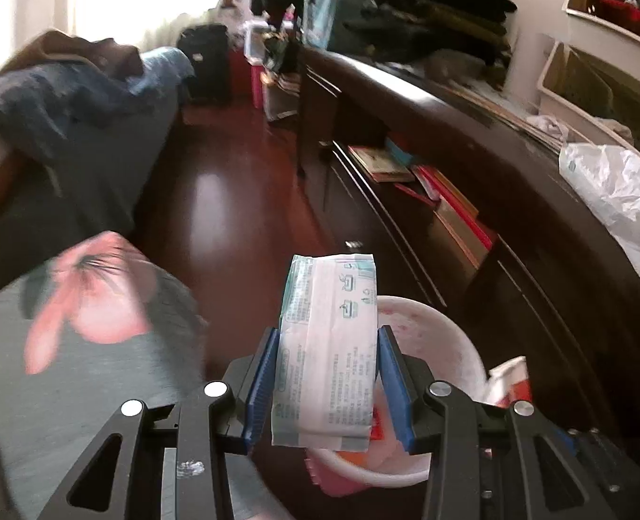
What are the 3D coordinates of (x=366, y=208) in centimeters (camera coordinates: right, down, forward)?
(10.7, -11.8, 65.2)

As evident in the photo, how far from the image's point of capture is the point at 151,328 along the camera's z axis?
0.668 feet

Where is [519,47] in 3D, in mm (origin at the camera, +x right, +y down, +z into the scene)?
(393, -424, 349)

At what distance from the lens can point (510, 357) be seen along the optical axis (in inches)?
11.42

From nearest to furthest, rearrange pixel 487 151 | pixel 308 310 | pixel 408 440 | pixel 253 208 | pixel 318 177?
1. pixel 408 440
2. pixel 308 310
3. pixel 487 151
4. pixel 318 177
5. pixel 253 208

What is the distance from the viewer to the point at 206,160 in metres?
1.47

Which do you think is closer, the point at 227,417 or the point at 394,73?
the point at 227,417

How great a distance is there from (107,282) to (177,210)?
3.475 feet

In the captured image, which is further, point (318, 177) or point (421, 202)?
point (318, 177)

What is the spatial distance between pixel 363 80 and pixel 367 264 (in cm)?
57.2

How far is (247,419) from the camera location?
68 millimetres

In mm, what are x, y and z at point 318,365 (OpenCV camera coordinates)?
(-1, 41, 109)

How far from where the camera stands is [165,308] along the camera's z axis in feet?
1.06

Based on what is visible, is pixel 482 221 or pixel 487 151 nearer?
pixel 487 151

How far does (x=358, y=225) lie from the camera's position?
721mm

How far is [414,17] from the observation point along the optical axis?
1.227ft

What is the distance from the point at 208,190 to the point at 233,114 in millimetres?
1114

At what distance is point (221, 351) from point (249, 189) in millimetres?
798

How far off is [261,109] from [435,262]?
2117mm

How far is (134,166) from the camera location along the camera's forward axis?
0.83 m

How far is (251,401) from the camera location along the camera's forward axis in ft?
0.24

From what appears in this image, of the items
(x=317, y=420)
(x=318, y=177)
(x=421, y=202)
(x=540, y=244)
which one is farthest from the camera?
(x=318, y=177)

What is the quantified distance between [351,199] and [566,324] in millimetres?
600
